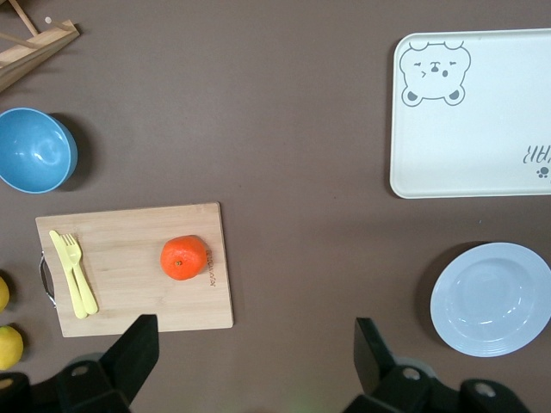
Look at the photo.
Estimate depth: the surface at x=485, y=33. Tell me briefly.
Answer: Close to 53 centimetres.
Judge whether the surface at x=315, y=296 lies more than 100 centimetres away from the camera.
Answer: No
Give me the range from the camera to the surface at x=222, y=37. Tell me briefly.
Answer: Approximately 54 centimetres.
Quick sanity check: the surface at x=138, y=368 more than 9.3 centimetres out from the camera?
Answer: Yes
